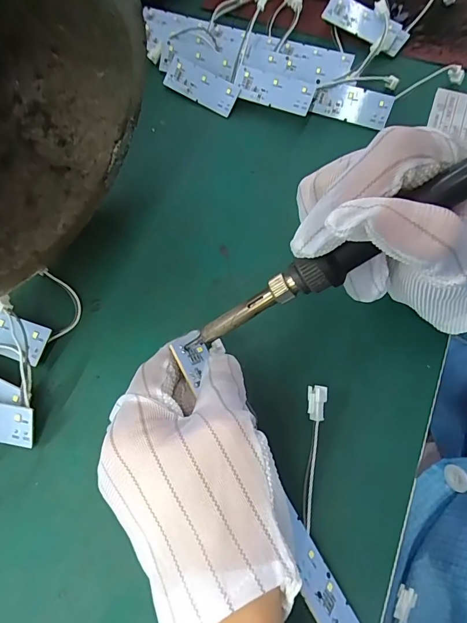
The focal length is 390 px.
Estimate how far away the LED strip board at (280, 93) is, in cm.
30.9
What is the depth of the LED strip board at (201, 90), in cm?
32.3
